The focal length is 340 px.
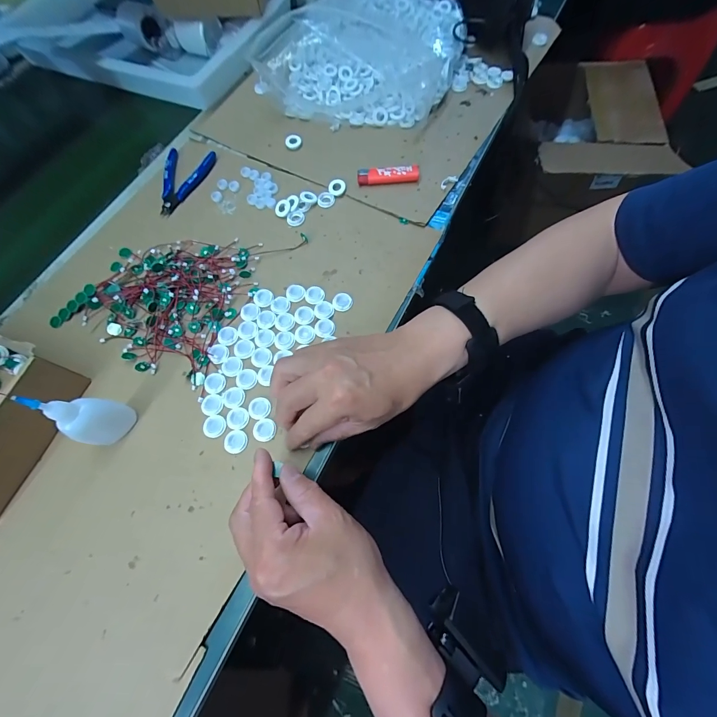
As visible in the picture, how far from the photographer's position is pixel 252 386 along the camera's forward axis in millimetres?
359

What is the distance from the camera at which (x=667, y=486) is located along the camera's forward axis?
222 mm

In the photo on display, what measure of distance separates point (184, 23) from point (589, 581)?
91.2cm

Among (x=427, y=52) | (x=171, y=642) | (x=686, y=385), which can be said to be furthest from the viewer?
(x=427, y=52)

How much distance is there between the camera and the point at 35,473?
34.0cm

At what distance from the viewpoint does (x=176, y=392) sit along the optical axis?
36.2 cm

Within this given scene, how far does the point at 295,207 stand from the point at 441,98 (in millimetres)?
280

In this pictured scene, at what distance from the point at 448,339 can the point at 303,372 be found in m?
0.134

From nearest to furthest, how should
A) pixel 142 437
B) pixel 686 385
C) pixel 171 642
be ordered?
pixel 686 385
pixel 171 642
pixel 142 437

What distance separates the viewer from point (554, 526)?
10.85 inches

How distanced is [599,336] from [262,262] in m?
0.378

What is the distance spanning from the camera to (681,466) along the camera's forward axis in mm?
217

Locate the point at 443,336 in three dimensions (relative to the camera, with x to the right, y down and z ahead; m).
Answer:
(0.078, -0.020, 0.307)

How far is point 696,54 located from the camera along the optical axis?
107.4 centimetres

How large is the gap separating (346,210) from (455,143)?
0.193 metres

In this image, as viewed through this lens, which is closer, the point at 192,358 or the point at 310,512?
the point at 310,512

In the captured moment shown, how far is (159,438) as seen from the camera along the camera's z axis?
346 mm

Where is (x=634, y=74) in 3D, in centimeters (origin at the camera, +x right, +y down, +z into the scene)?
(79.6, -81.9, 96.6)

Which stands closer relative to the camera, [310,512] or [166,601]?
[310,512]

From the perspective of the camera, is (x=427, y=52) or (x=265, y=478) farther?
(x=427, y=52)

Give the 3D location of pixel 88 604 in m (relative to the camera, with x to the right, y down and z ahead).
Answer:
(-0.233, 0.213, 0.290)

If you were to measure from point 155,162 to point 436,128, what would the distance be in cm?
41.8

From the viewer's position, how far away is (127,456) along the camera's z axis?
1.121 feet
